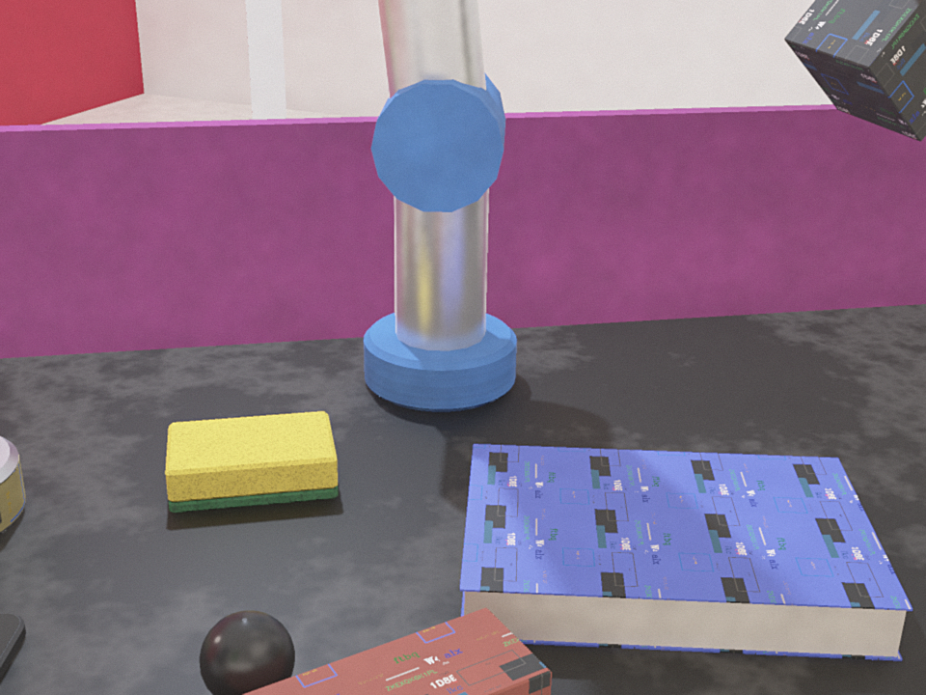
Input: I'd like the distance from the camera to the sponge at (250, 461).
Output: 63.2 cm
Input: Quick one: depth of the point at (171, 92)?
Output: 469.9 cm
Input: If you measured from the camera, how much farther would the book at (678, 553) be than the ball at (246, 653)?
Output: 8.0 cm
Input: i need the depth for the point at (414, 351)
Output: 74.6 cm
Input: In terms of depth, which comes first from the camera: the point at (70, 407) or the point at (250, 625)?
Output: the point at (250, 625)
